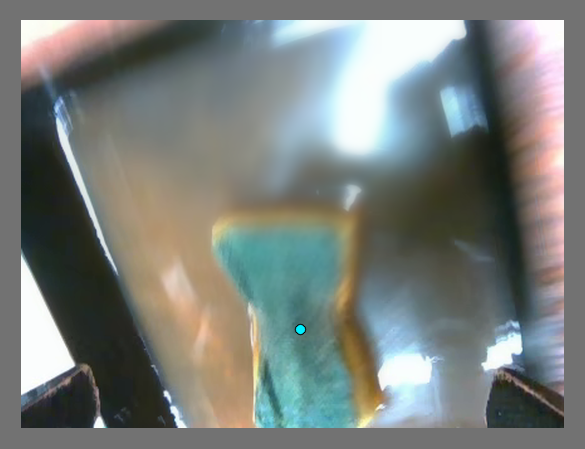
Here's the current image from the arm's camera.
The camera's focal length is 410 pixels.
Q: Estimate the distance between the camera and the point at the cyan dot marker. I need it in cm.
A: 15.6 centimeters
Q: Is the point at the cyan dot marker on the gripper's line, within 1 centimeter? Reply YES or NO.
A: NO
